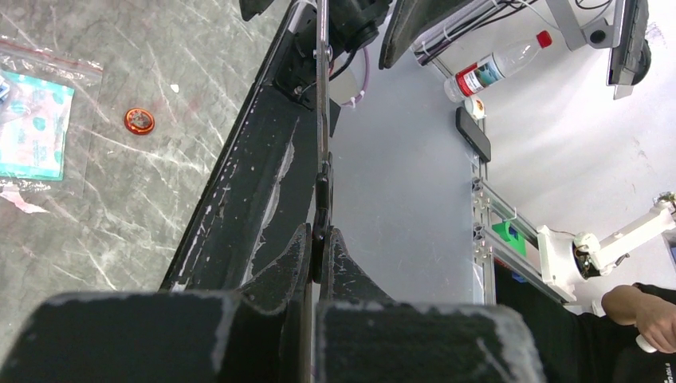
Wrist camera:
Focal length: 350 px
**What's the depth to point (102, 270)? (Unit: m)**
0.283 metres

**Point (560, 175) further away than point (630, 22)? (Y/N)**
Y

**Distance of point (276, 16) from the lens? (Unit: m)**
0.515 metres

**How far away from the viewer does point (245, 84) sit? (Unit: m)**
0.438 metres

**Point (30, 195) and point (615, 144): which is further from the camera?**
point (615, 144)

